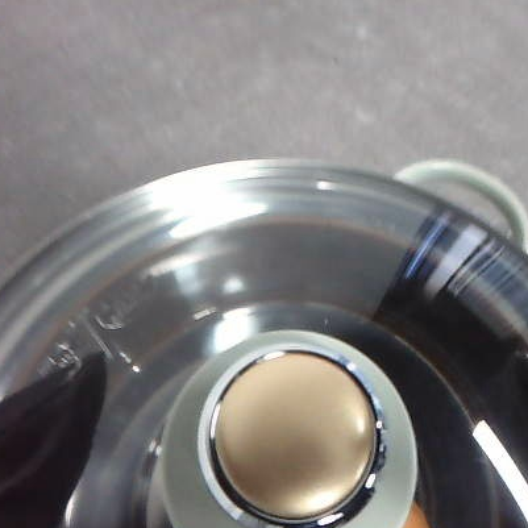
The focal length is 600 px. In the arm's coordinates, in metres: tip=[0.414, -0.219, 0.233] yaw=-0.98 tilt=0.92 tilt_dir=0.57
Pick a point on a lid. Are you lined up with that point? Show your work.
Lid: pixel (331, 349)
Going straight down, the gripper lands at: (307, 402)
Error right in the picture ≈ 0.006 m
Error up in the picture ≈ 0.015 m
Picture right, in the arm's axes = (cos(yaw), sin(yaw)) = (cos(-0.98), sin(-0.98)) = (0.557, -0.830)
Picture up, in the arm's axes = (-sin(yaw), cos(yaw)) = (0.830, 0.557)
Move = error right * picture right + error up * picture up = 0.006 * (0.557, -0.830) + 0.015 * (0.830, 0.557) = (0.016, 0.003) m
Target = tip + move = (0.414, -0.219) + (0.016, 0.003) = (0.430, -0.216) m
Distance to move = sqrt(0.016^2 + 0.003^2) = 0.016 m
Lined up (within 0.02 m)? 0.016 < 0.02, so yes
